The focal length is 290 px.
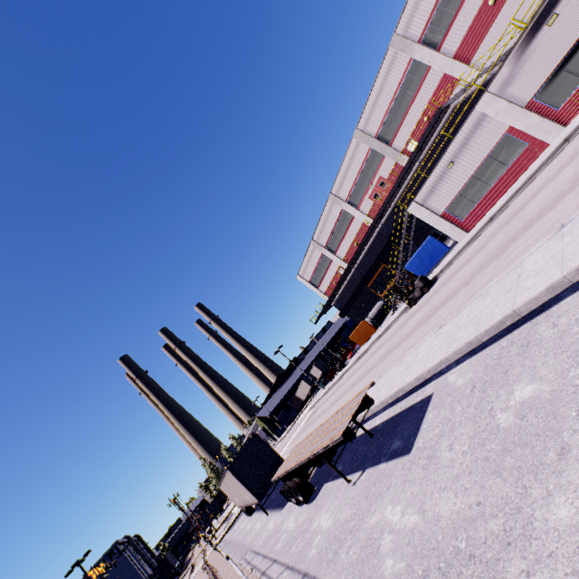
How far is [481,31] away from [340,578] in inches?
1315

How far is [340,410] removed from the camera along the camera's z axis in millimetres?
11039

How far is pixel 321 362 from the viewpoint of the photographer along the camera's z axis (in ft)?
232

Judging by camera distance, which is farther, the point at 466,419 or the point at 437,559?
the point at 466,419

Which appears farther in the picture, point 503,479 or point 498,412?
point 498,412

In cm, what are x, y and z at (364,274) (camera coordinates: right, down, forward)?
(1057, -211, 4100)

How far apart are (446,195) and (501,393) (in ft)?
67.1

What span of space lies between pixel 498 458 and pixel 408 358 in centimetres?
784

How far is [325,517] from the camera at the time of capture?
32.6ft

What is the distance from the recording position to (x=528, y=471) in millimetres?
4141

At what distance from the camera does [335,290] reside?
136ft

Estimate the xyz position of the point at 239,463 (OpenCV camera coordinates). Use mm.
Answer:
(-3097, 10744, 17859)

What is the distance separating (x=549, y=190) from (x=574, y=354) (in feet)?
34.5

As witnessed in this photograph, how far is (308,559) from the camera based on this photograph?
8.37m

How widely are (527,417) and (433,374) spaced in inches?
208

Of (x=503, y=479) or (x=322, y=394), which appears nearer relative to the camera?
(x=503, y=479)

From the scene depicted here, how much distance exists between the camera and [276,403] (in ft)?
236

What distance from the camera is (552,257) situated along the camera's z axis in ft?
22.6

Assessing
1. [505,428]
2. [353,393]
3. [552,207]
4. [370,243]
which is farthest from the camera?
[370,243]

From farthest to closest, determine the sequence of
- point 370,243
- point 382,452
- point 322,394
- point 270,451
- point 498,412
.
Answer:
point 322,394 > point 370,243 > point 270,451 > point 382,452 > point 498,412

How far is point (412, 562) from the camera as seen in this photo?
4.73 m

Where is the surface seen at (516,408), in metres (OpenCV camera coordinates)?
(4.12, 2.16, 5.26)

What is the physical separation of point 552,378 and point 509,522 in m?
2.50
